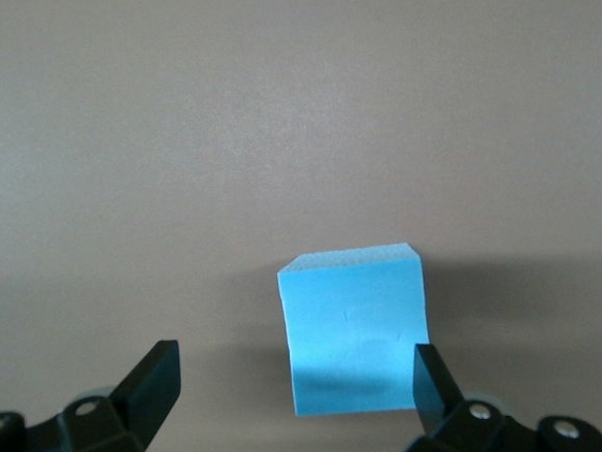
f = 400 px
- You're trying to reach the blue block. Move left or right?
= right
